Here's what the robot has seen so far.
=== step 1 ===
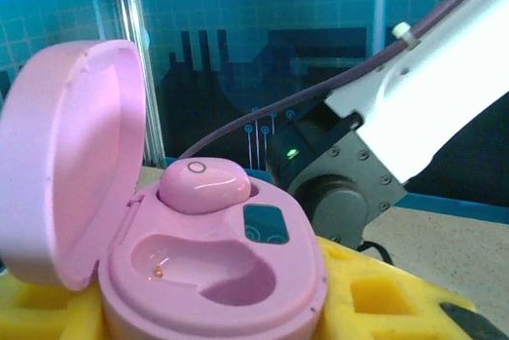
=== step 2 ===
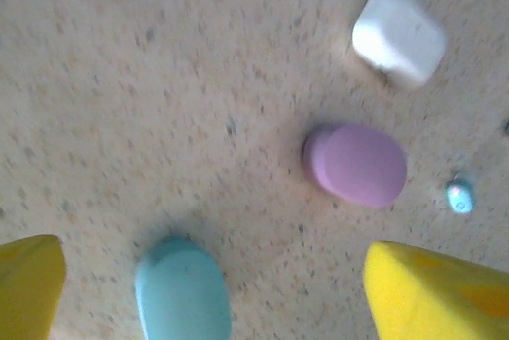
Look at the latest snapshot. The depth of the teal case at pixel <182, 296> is 16.8 cm.
